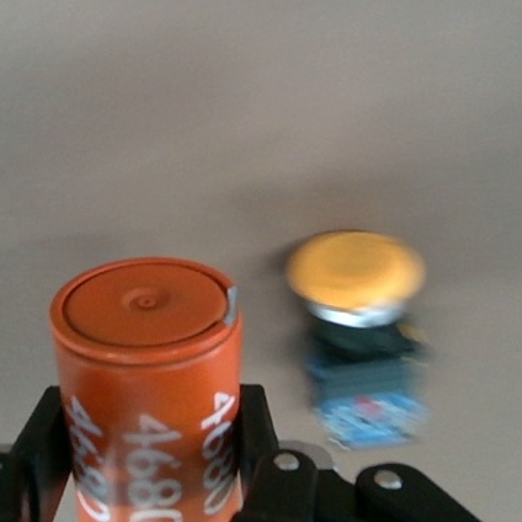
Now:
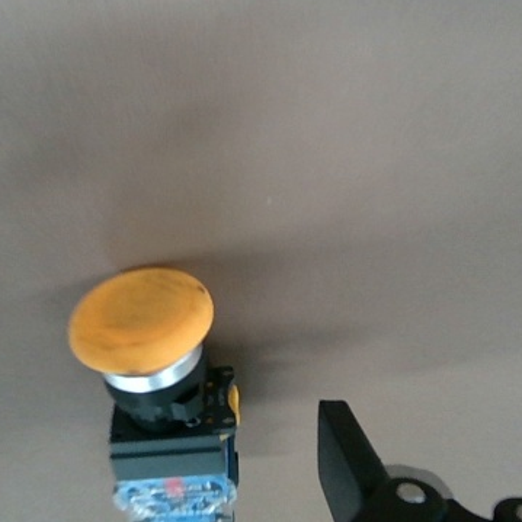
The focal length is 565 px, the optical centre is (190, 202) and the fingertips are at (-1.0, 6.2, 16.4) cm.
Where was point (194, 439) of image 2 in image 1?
[385, 364]
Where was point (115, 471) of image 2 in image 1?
[321, 392]
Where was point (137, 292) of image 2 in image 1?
[346, 248]
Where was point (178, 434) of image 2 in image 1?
[374, 360]
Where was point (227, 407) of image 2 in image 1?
[403, 337]
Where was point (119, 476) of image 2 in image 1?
[324, 396]
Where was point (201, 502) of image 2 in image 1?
[388, 419]
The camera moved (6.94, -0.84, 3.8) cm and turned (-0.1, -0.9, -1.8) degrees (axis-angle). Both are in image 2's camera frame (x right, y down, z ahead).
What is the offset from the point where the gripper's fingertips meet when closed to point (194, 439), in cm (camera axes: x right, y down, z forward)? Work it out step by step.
Match in image 1: (385, 364)
Lens distortion: small
Without the rotation = (385, 364) rotated by (0.1, 0.9, 1.8) degrees = (390, 370)
Shift in x = 390 - 194 = 196 px
Pixels from centre = 390 - 190 = 200 px
Depth = (focal length * move right - pixels from centre * move ahead) / shift = (565 * 6.94 - 200 * 3.8) / 196 = (3921.1 - 760) / 196 = 3161.1 / 196 = 16.1 cm
Right of the camera = (x - centre x) * depth / focal length = (194 - 190) * 16.1 / 565 = 0.1 cm
Down from the camera = (y - centre y) * depth / focal length = (439 - 202) * 16.1 / 565 = 6.8 cm
From the fingertips = (right, down, depth) - fingertips = (0.1, 6.8, 16.1) - (-1.0, 6.2, 16.4) = (1.1, 0.6, -0.3) cm
Between the fingers? yes
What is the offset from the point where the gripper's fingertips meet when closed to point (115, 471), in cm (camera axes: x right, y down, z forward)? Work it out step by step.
Match in image 1: (321, 392)
Lens distortion: small
Without the rotation = (321, 392) rotated by (0.1, 0.9, 1.8) degrees = (324, 396)
Shift in x = 324 - 115 = 209 px
Pixels from centre = 324 - 190 = 134 px
Depth = (focal length * move right - pixels from centre * move ahead) / shift = (565 * 6.94 - 134 * 3.8) / 209 = (3921.1 - 509.2) / 209 = 3411.9 / 209 = 16.3 cm
Right of the camera = (x - centre x) * depth / focal length = (115 - 190) * 16.3 / 565 = -2.2 cm
Down from the camera = (y - centre y) * depth / focal length = (471 - 202) * 16.3 / 565 = 7.8 cm
From the fingertips = (right, down, depth) - fingertips = (-2.2, 7.8, 16.3) - (-1.0, 6.2, 16.4) = (-1.2, 1.6, -0.1) cm
Between the fingers? maybe
